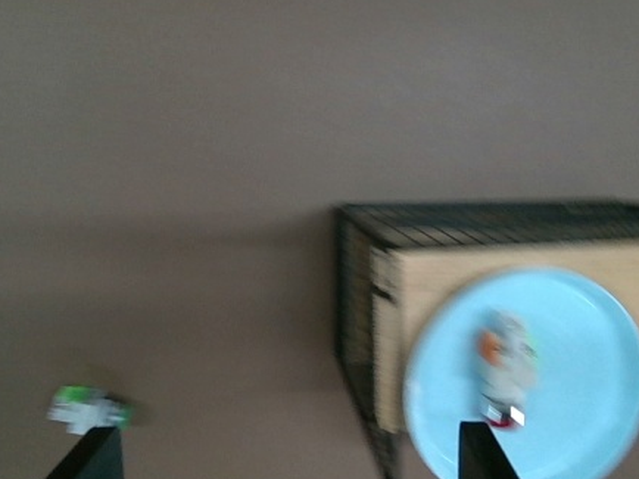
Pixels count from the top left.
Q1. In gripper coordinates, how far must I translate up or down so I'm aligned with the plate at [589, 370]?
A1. The gripper should go 7.5 cm down.

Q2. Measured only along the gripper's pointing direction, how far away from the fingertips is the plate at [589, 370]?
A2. About 26.5 cm, forward only.

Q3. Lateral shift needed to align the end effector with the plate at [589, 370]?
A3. Roughly 20.9 cm to the right.

